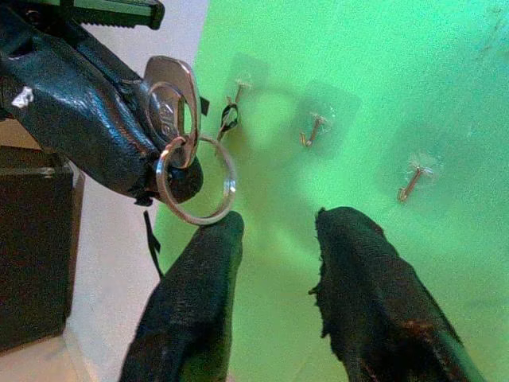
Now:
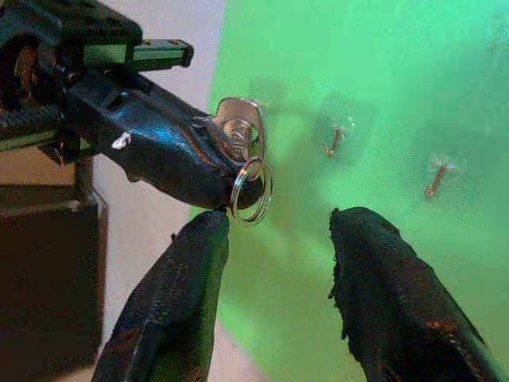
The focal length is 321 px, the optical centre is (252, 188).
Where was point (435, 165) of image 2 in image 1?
[412, 167]
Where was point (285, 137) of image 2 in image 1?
[264, 122]
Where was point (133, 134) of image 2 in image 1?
moved
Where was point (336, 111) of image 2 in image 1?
[318, 100]
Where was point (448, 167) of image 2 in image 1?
[424, 170]
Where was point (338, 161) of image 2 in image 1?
[315, 152]
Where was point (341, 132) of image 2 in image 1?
[321, 122]
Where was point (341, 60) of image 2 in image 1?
[328, 45]
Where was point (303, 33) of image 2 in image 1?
[291, 12]
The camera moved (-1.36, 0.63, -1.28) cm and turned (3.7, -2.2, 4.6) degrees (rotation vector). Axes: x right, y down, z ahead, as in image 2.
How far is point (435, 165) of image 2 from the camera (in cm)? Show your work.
Same point in image 1: (412, 167)
Lens distortion: small
Without the rotation = (412, 167) rotated by (-3.7, 2.2, -4.6) degrees = (426, 174)
Disparity in x = 426 - 435 = -9 px, too small to triangulate
Depth ≈ 21.4 cm
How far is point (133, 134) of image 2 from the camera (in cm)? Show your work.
Same point in image 1: it moved, so can't triangulate
Depth ≈ 10.8 cm
